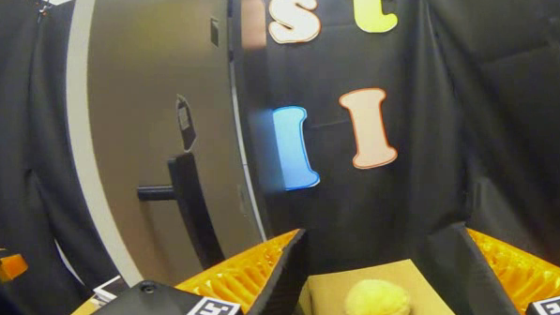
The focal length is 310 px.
When the spot at (506, 134) and the spot at (381, 55) are compared by camera distance, the farther is the spot at (381, 55).
The depth of the spot at (287, 74) is 90.3cm.
From the lens, the spot at (535, 84) is about 41.9cm away.
The distance between the camera and the spot at (227, 35) comes out to 41.9cm.
Looking through the camera, the spot at (390, 10) is about 84.0cm away.
